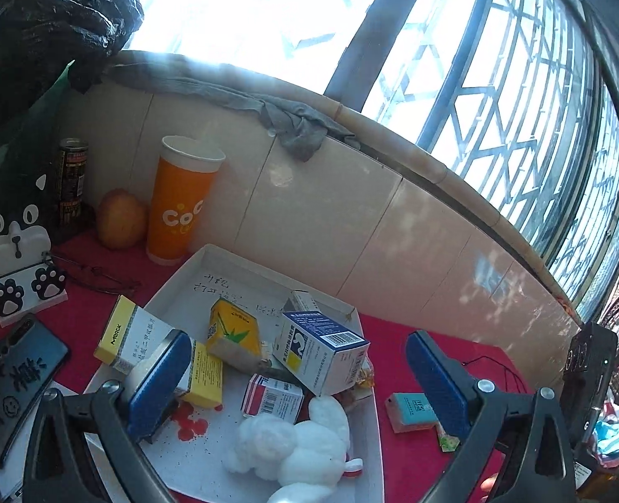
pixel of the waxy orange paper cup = x=177, y=203
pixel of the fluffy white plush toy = x=302, y=445
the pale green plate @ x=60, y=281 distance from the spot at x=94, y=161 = no pale green plate in this image
